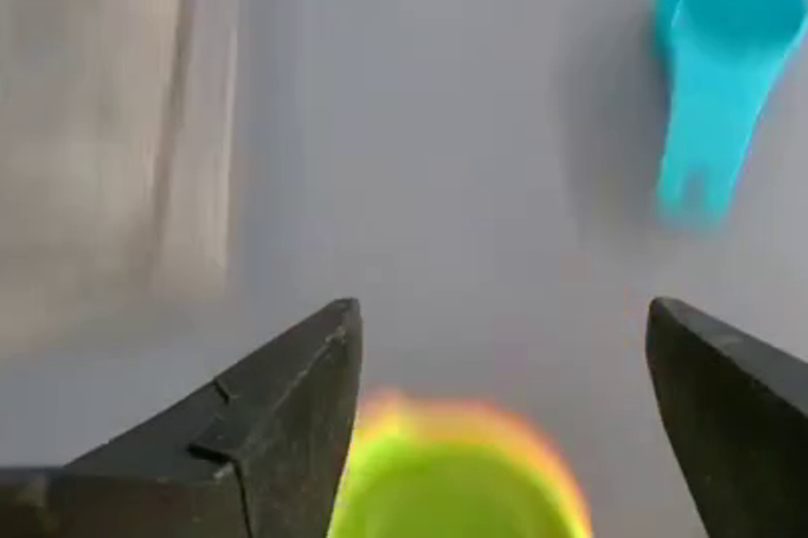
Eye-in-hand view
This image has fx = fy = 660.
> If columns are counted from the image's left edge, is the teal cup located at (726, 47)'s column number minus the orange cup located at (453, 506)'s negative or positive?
positive
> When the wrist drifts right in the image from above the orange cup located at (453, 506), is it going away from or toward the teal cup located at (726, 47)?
toward
